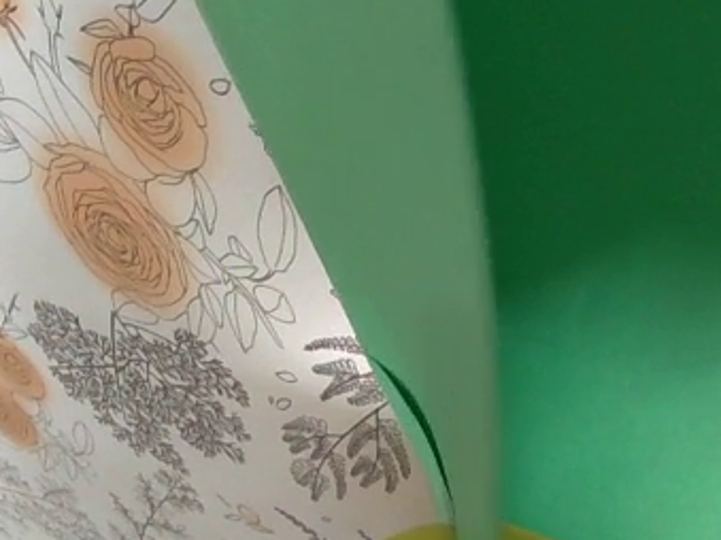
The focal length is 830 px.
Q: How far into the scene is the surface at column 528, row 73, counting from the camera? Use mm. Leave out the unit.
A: 95
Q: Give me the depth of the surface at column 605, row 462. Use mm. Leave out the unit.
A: 127
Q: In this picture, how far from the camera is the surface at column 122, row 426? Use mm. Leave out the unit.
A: 242
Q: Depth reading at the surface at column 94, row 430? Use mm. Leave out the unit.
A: 257
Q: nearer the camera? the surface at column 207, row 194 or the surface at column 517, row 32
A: surface at column 517, row 32
